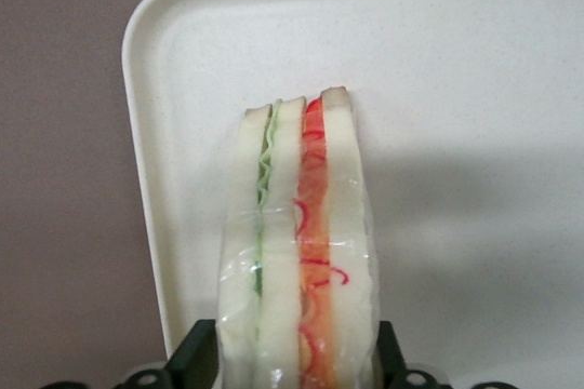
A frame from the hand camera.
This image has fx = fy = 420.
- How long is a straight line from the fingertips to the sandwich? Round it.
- It's 2 inches.
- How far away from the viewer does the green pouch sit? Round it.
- I don't see any green pouch in this image.
